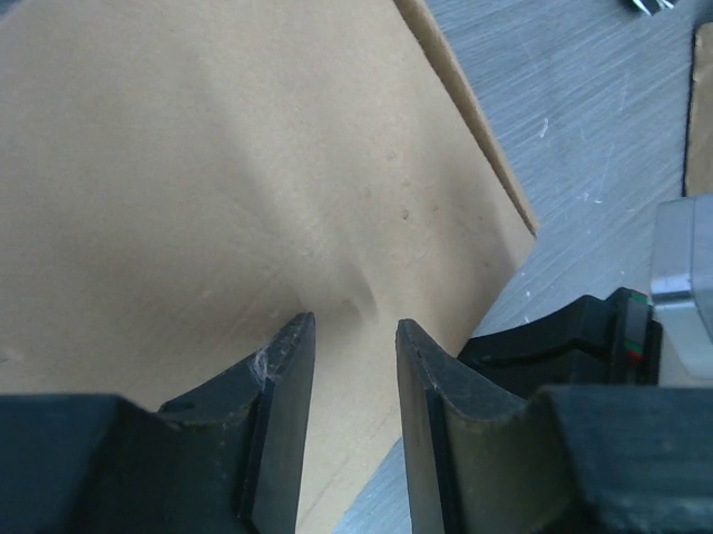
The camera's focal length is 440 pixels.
Which of the spot at [272, 29] and the spot at [352, 511] is at the greater distance from the camera? The spot at [352, 511]
I need the actual distance from the spot at [580, 122] to the spot at [513, 221], not the on-screen one. Roughly is fine. Roughly 15 cm
If you stretched a string from the spot at [352, 511] straight to the spot at [290, 105], how long would it be? Roughly is fine. Roughly 23 cm
Give me the range from the camera to the spot at [222, 18]. Roughly is fine. Roughly 13 cm
Is it the spot at [290, 105] or the spot at [667, 191] that's closer to the camera? The spot at [290, 105]
For this image, determine the depth of the spot at [580, 122]. Roughly is fine. Roughly 30 cm
Does the spot at [513, 221] lie beyond 12 cm of the camera? Yes
